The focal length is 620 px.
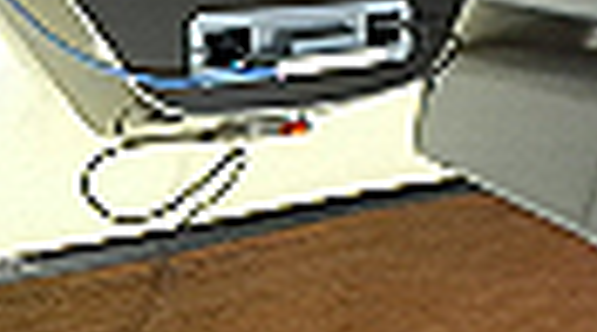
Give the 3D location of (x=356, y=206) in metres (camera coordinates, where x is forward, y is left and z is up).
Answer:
(1.126, -0.099, -0.073)

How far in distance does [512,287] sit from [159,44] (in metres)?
1.258

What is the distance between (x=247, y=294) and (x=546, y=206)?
1.575 ft

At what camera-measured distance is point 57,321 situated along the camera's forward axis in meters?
0.863

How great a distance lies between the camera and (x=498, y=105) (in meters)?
1.001

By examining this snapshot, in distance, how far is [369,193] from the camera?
3.754ft

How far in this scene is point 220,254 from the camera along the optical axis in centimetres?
98.7

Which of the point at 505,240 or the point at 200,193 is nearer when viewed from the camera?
the point at 200,193

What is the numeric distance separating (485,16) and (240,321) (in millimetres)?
688

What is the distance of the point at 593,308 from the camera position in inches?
68.32

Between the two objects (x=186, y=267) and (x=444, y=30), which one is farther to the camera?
(x=186, y=267)

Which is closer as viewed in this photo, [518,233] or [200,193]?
[200,193]

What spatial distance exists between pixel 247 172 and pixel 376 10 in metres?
0.469

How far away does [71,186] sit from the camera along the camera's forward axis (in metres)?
0.811

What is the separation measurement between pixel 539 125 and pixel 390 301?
0.484 meters

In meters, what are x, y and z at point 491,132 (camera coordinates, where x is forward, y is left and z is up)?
(1.016, -0.299, 0.054)

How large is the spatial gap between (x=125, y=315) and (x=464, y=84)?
66.0 cm

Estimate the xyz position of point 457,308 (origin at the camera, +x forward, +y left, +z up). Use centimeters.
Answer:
(139.6, -33.9, -30.8)

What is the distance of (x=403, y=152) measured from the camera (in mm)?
1161

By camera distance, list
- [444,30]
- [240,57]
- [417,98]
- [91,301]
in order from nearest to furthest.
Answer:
[240,57] < [444,30] < [91,301] < [417,98]

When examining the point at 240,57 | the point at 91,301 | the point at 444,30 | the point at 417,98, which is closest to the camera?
the point at 240,57

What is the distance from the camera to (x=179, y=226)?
0.920m

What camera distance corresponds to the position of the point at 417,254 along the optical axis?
1262 mm
